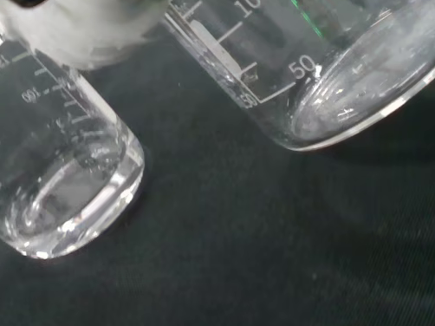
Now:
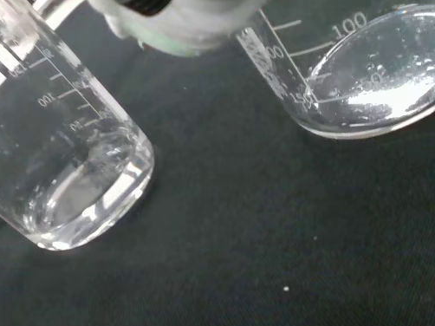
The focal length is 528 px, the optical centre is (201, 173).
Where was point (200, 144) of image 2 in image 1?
[193, 150]
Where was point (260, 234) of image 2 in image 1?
[255, 264]
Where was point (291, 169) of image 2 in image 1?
[290, 190]
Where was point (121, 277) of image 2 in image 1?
[106, 298]
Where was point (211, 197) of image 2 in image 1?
[204, 214]
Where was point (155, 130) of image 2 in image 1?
[146, 128]
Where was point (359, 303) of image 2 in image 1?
out of view
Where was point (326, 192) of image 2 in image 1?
[327, 221]
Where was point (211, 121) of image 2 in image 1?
[205, 124]
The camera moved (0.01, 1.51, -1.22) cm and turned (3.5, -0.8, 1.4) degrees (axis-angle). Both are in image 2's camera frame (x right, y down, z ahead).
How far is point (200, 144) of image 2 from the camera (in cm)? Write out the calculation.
Match in image 1: (193, 150)
Lens distortion: small
With the camera's turn undone = (193, 150) rotated by (-3.5, 0.8, -1.4) degrees = (200, 182)
Parallax in y = 182 − 144 = 38 px
Pixels from centre = 182 − 173 = 9 px
Depth = (focal length × move down − pixels from centre × move ahead) ÷ parallax = (528 × 1.51 − 9 × (-1.22)) ÷ 38 = (797.28 − (-10.98)) ÷ 38 = 808.26 ÷ 38 = 21.3 cm
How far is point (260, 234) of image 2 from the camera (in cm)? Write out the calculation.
Match in image 1: (255, 264)
Lens distortion: small
With the camera's turn undone = (255, 264) rotated by (-3.5, 0.8, -1.4) degrees = (266, 296)
Parallax in y = 296 − 234 = 62 px
Pixels from centre = 296 − 173 = 123 px
Depth = (focal length × move down − pixels from centre × move ahead) ÷ parallax = (528 × 1.51 − 123 × (-1.22)) ÷ 62 = (797.28 − (-150.06)) ÷ 62 = 947.34 ÷ 62 = 15.3 cm
